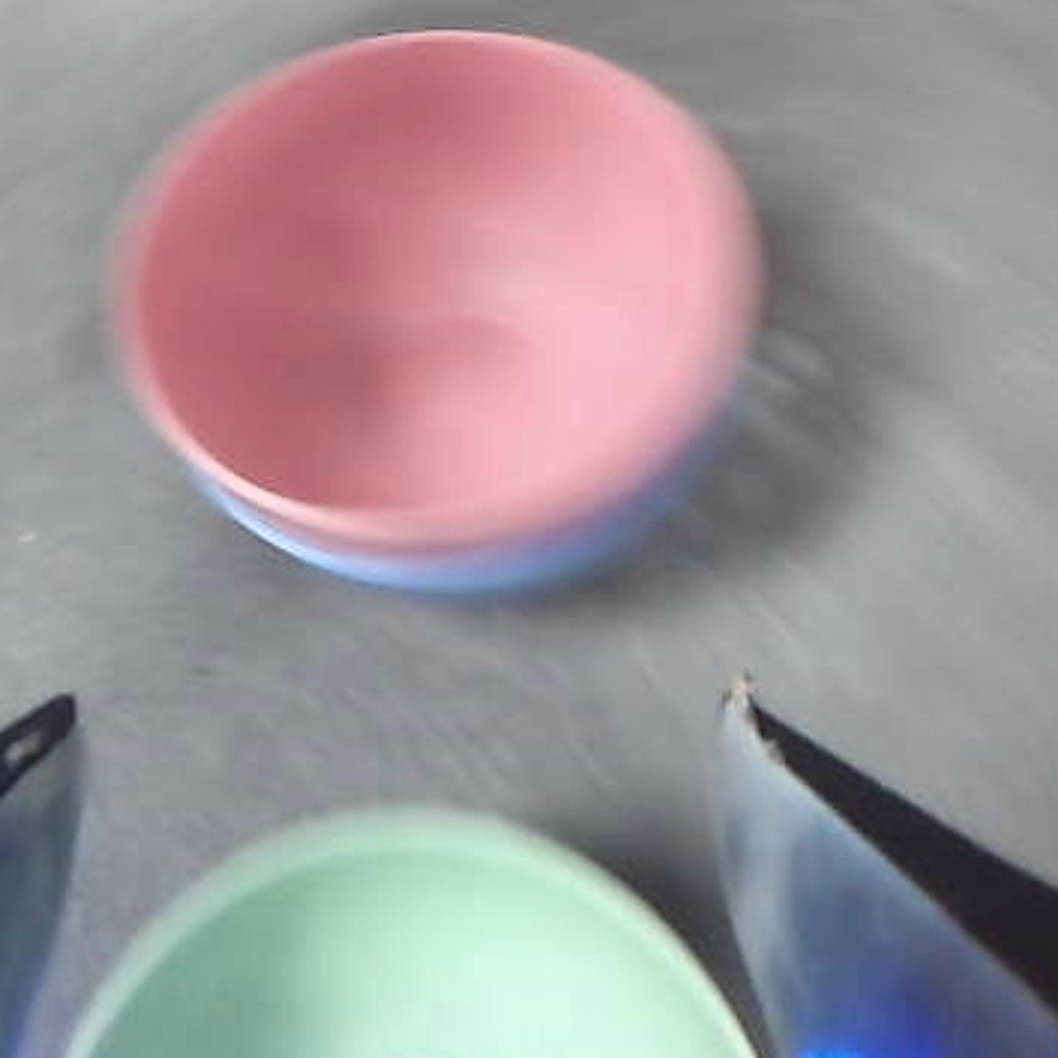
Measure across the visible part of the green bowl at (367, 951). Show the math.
Real size ≈ 13.5 cm
Opposite edges: (94, 1001), (723, 1001)
Apparent size = 723 - 94 = 629 px
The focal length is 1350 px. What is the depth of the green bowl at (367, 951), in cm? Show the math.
Distance from the camera = focal length · real size / apparent size = 1350 · 13.5 / 629 = 29.0 cm
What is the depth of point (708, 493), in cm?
37.7
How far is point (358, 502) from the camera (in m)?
0.370
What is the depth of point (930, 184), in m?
0.405
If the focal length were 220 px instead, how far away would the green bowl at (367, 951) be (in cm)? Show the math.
Distance from the camera = focal length · real size / apparent size = 220 · 13.5 / 629 = 4.7 cm
